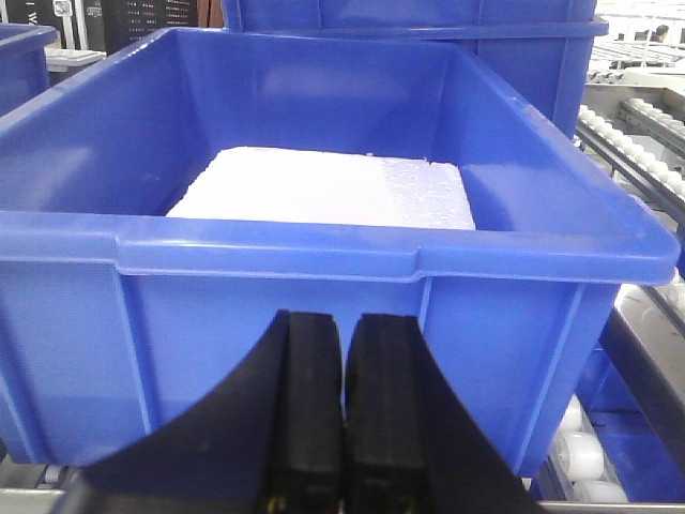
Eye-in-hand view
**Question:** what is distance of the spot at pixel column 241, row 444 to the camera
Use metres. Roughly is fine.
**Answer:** 0.07 meters

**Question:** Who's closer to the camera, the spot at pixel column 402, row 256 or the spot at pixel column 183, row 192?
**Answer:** the spot at pixel column 402, row 256

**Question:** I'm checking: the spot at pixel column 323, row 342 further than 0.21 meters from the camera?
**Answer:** nope

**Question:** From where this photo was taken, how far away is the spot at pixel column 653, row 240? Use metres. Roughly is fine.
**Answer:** 0.22 meters

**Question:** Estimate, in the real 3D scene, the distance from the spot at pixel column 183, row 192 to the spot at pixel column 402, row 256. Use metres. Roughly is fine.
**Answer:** 0.45 meters

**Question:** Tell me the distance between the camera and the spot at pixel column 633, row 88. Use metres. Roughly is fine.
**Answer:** 1.15 meters

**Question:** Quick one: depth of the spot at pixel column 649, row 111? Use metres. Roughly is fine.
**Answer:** 1.08 meters

